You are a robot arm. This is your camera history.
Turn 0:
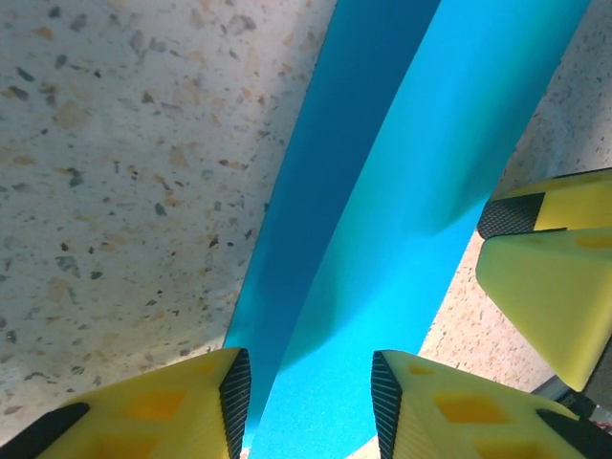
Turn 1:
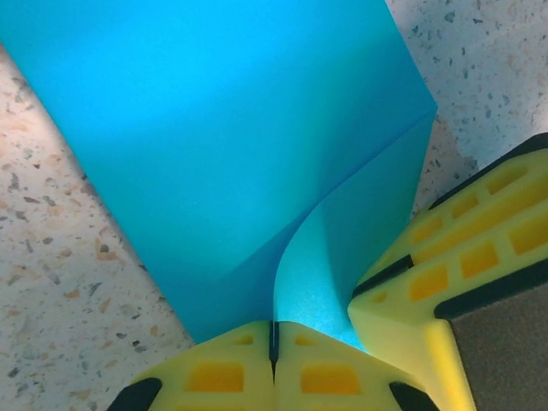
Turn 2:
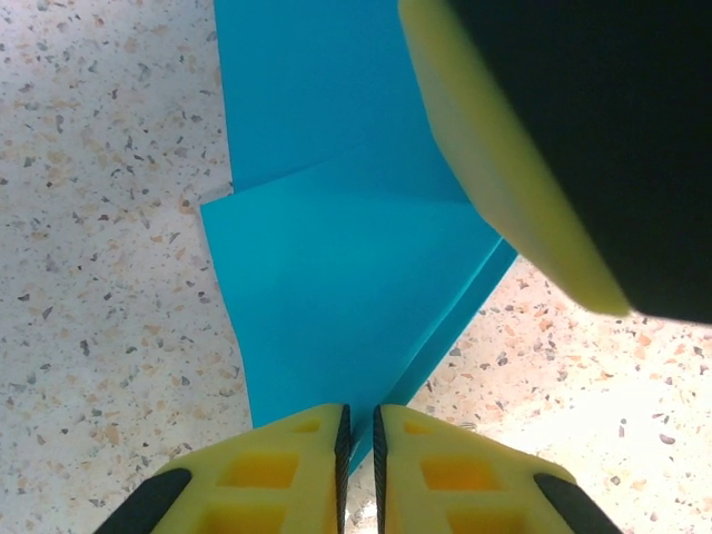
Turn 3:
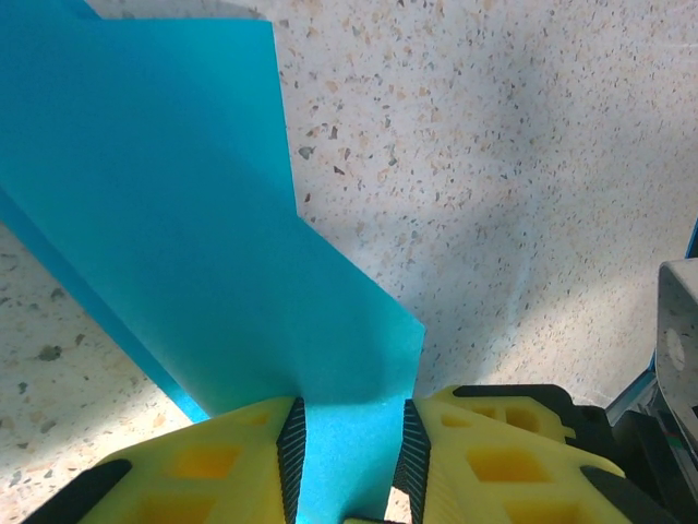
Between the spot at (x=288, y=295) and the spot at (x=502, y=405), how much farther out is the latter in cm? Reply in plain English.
5.3 cm more distance.
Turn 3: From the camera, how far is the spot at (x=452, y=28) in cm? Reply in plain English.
Depth: 12.9 cm.
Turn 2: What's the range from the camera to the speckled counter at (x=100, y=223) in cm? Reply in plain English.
11.8 cm from the camera.
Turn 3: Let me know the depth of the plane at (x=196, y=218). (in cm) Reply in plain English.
Looks like 7.8 cm.
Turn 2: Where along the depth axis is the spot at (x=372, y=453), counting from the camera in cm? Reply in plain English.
About 11.4 cm.
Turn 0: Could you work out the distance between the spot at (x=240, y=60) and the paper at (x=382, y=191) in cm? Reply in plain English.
They're about 4.4 cm apart.
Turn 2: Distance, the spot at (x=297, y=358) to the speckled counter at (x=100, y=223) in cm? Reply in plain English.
My estimate is 6.6 cm.
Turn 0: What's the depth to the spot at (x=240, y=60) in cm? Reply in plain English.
The depth is 7.8 cm.
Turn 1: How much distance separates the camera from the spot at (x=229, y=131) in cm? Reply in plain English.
9.0 cm or so.
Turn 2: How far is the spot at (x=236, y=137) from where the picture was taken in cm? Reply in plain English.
The camera is 11.6 cm from the spot at (x=236, y=137).
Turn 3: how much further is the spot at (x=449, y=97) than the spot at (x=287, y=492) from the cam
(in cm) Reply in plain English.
Something like 6.1 cm.
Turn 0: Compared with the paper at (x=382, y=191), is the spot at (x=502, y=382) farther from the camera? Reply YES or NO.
YES
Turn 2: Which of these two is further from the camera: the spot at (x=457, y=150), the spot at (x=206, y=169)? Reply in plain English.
The spot at (x=206, y=169) is more distant.
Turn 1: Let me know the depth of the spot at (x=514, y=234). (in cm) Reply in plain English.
I'd estimate 7.2 cm.
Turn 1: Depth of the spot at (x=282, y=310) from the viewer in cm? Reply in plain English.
9.8 cm from the camera.
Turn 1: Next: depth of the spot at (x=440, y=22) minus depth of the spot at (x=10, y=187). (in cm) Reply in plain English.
Something like 3.8 cm.
